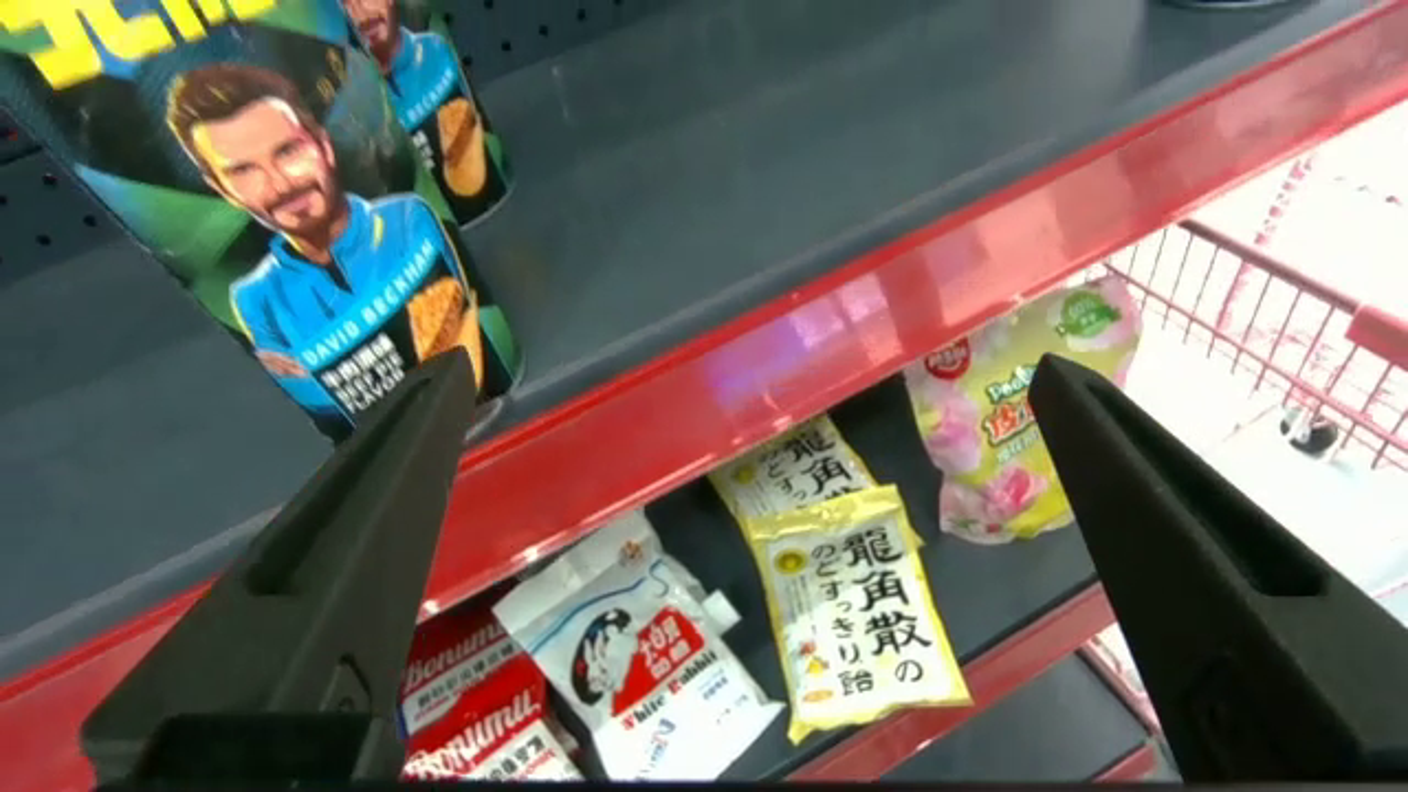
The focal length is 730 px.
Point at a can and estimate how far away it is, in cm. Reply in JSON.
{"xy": [207, 102], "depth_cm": 14.3}
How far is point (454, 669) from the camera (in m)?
0.614
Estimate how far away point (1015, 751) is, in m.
0.854
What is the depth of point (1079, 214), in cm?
25.2
